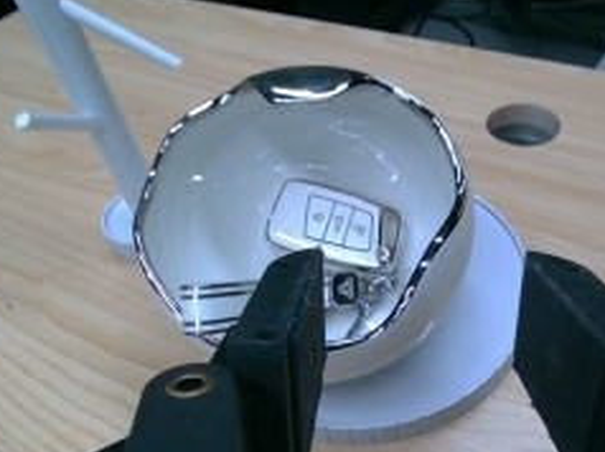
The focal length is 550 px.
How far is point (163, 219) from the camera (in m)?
0.232
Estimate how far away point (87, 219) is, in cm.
35.5
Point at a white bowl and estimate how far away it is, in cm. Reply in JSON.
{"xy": [313, 161], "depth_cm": 27.8}
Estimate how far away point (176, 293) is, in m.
0.209
